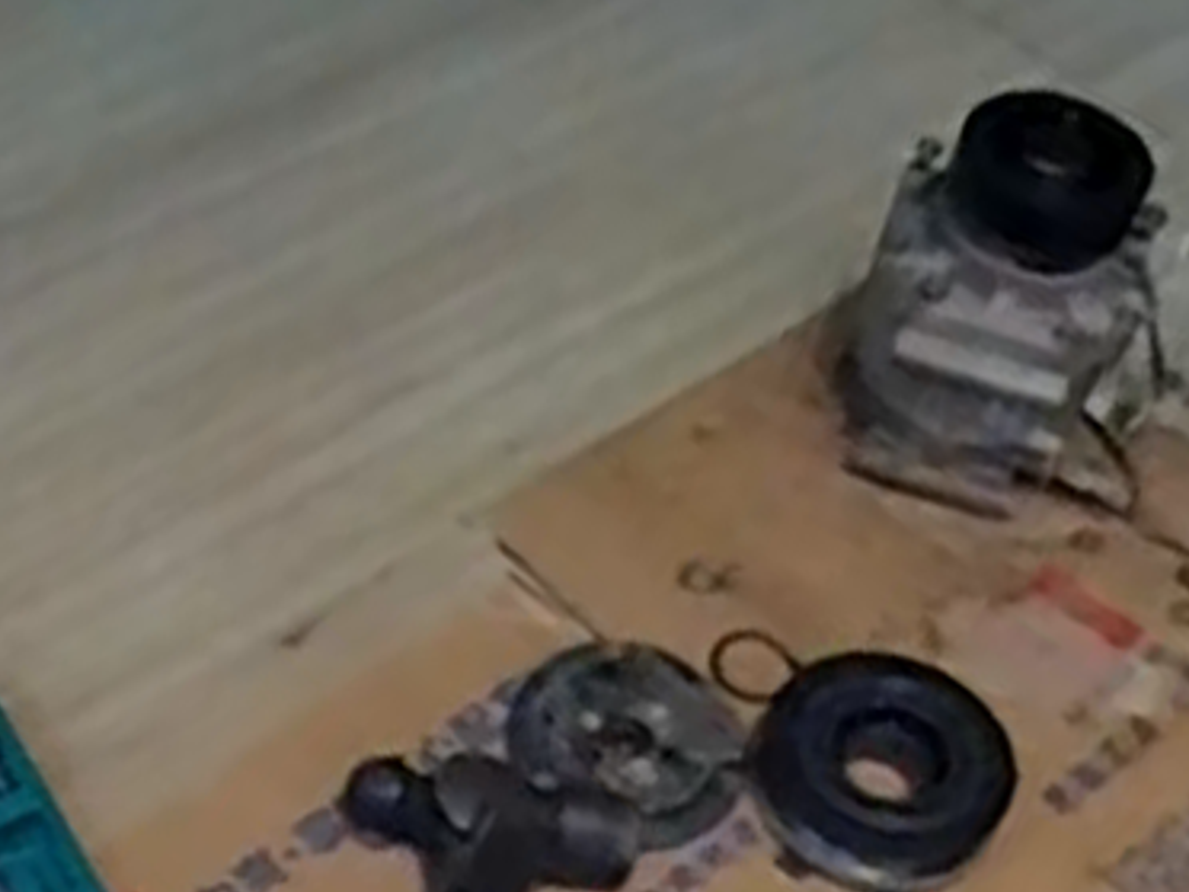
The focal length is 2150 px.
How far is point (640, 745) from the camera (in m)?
0.961
